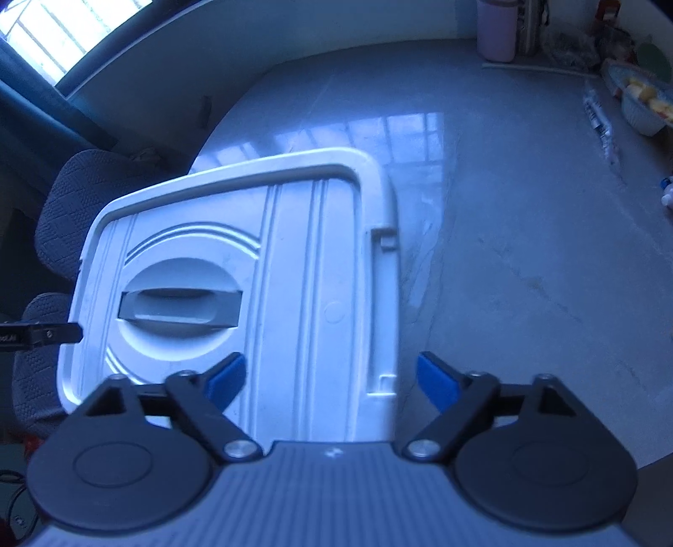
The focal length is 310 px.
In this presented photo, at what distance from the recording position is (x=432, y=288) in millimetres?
348

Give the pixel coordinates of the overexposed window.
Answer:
(63, 33)

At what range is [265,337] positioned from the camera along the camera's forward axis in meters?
0.186

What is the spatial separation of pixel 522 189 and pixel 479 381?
0.380 m

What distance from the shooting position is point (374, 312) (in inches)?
6.75

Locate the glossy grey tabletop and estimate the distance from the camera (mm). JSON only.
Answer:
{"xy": [412, 139], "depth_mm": 435}

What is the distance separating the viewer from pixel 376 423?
5.86 inches

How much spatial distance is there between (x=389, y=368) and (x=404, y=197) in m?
0.294

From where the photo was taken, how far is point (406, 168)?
41.7 cm

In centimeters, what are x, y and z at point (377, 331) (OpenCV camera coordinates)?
(2.3, 2.6, 16.8)

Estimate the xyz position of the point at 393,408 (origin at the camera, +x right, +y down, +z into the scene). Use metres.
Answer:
(0.030, 0.066, 0.152)

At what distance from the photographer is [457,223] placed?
1.207ft

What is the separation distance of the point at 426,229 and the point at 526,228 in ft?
0.436

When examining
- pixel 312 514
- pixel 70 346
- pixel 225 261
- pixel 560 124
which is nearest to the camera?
pixel 312 514

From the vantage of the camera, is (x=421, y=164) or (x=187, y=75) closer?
(x=421, y=164)

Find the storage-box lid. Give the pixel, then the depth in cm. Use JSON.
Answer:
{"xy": [294, 269], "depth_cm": 19.5}

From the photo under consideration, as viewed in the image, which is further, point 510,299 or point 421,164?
point 421,164

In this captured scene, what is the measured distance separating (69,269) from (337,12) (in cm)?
88.5

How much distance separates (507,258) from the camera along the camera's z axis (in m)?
0.334

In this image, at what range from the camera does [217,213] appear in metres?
0.232
